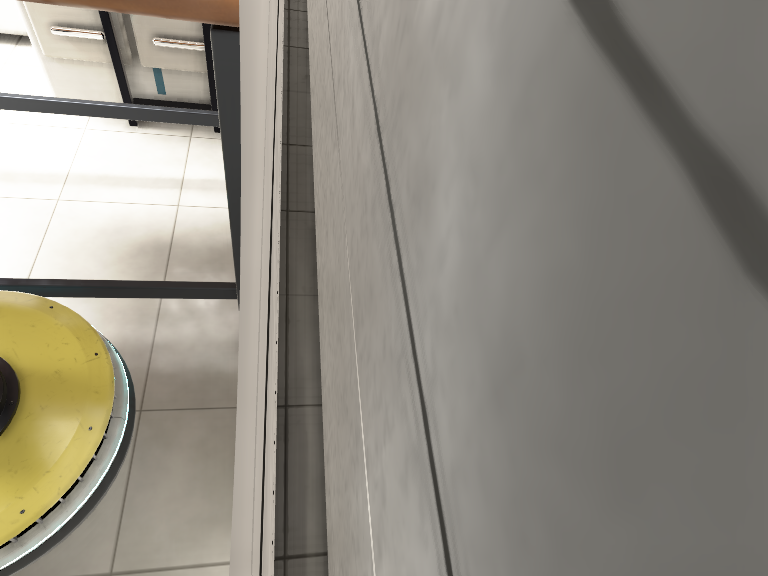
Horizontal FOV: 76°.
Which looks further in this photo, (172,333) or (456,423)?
(172,333)

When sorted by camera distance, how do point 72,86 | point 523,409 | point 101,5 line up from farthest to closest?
point 72,86 > point 101,5 > point 523,409

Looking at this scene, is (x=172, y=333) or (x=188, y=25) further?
(x=188, y=25)

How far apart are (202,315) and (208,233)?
26.4 cm

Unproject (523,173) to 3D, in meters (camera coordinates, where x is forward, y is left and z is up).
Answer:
(0.206, -0.058, 0.048)

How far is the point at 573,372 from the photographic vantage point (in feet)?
0.552

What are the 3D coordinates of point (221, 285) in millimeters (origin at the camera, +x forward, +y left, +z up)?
(993, 327, 5)

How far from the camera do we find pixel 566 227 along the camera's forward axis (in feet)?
0.571

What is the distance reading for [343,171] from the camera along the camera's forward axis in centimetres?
80.3

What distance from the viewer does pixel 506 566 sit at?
215 millimetres

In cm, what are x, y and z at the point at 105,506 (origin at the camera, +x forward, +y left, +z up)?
(92.3, 52.1, -40.8)

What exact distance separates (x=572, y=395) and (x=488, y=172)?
0.118 m

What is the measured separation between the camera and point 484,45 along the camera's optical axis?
24.8 cm

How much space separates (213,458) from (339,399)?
0.379m

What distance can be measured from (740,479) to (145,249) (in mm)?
1365

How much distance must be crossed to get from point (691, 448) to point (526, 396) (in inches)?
3.22

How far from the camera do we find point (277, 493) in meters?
0.990

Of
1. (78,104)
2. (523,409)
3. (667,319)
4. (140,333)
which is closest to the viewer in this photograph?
(667,319)

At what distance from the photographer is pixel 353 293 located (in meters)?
0.672

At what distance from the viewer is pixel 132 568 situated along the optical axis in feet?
2.871

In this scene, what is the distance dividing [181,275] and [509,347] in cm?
117.9

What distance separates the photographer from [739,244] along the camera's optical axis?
10.8cm
